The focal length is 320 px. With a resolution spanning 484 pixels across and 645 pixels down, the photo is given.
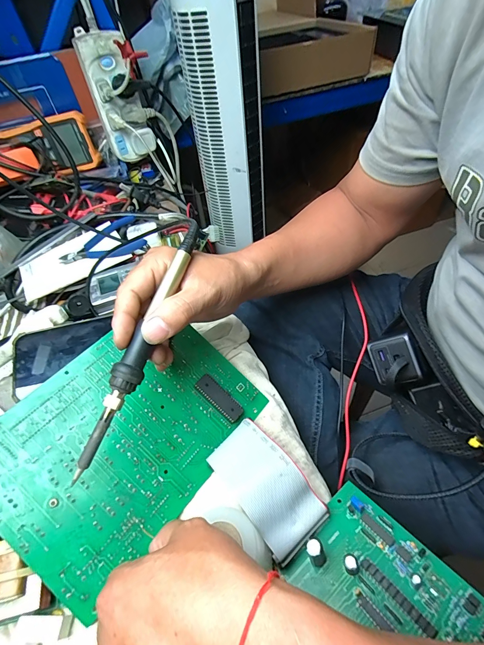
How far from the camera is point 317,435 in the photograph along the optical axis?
1.265ft

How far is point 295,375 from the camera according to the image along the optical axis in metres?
0.40

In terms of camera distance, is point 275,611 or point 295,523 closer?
point 275,611

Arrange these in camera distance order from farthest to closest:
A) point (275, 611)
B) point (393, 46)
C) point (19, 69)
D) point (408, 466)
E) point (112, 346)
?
point (393, 46) > point (19, 69) > point (408, 466) > point (112, 346) > point (275, 611)

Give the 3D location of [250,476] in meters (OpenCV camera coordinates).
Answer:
(0.006, 0.121, 0.253)

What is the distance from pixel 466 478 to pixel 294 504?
242mm

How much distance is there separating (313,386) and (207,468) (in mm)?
169

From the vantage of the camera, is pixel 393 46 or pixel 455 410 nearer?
pixel 455 410

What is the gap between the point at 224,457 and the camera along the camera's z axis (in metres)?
0.27

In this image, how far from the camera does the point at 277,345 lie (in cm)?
41.5

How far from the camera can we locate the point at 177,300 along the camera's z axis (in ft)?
0.78

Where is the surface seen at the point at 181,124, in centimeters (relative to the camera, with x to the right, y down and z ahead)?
(-13.1, -42.7, 69.8)

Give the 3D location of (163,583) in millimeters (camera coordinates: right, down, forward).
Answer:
(-41, 135, 167)

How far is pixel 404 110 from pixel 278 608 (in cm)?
36.3

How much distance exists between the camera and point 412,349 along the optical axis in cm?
33.7

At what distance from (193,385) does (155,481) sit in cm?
8.8

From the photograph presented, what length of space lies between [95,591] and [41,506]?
2.87 inches

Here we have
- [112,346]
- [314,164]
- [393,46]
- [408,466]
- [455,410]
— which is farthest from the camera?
[314,164]

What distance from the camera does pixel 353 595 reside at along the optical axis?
0.22 metres

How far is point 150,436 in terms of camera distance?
0.29 meters

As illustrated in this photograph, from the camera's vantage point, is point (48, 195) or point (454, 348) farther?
point (48, 195)

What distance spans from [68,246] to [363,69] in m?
0.79

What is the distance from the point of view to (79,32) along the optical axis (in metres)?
0.48
